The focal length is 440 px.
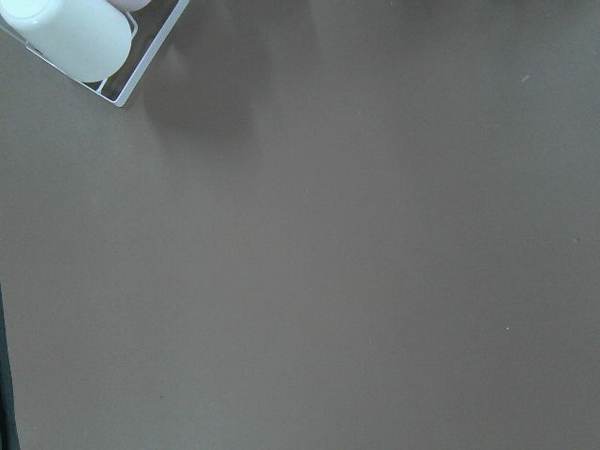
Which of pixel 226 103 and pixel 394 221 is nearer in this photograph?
pixel 394 221

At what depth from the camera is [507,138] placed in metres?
0.437

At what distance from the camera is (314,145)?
18.04 inches

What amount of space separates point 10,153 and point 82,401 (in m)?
0.290

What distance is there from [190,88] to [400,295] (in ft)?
1.034

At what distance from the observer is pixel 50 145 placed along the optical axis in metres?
0.492

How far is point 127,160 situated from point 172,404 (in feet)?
0.870

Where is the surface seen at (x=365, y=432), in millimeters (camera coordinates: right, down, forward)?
(64, 202, 430)

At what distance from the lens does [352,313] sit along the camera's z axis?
17.34 inches

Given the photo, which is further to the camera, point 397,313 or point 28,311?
point 28,311

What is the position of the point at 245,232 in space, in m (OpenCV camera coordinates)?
(-0.058, 0.006, 0.459)

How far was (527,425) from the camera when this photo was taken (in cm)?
41.4

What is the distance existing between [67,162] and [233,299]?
0.244 metres

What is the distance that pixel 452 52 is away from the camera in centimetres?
45.0

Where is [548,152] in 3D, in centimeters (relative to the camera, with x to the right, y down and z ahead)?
(24.6, -7.5, 43.2)

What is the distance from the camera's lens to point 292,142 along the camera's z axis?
0.461m

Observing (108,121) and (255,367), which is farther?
(108,121)

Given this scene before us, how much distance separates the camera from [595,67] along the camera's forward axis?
43.3 centimetres

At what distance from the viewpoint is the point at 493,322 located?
1.393ft

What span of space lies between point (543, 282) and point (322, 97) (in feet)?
0.943

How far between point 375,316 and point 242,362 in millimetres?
144
